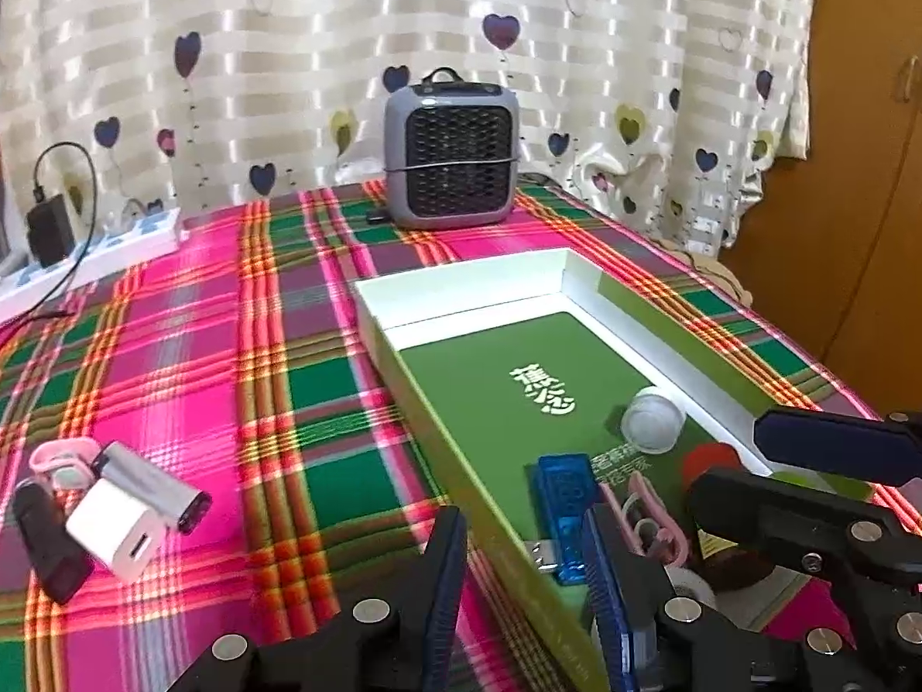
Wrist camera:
farther of the shallow white-rimmed box and the white round cap = The shallow white-rimmed box
width of the white round cap = 2.9 centimeters
the blue USB stick distance from viewpoint = 17.5 centimeters
the silver adapter/the grey fan heater closer to camera = The silver adapter
